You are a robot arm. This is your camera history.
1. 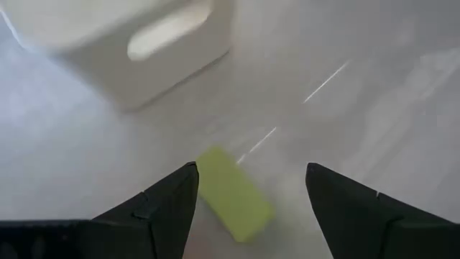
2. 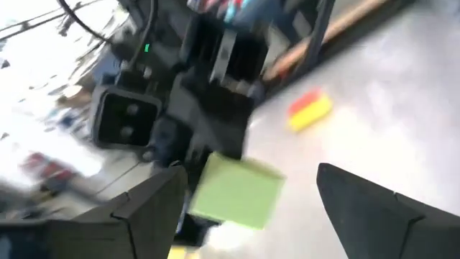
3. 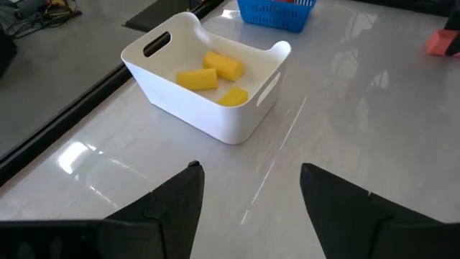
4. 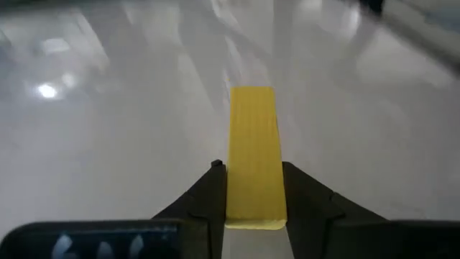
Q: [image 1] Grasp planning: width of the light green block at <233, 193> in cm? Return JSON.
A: {"answer_cm": 3.1}
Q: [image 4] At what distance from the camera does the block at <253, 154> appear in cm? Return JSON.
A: {"answer_cm": 10.6}
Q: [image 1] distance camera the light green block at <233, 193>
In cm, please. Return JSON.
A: {"answer_cm": 15.1}
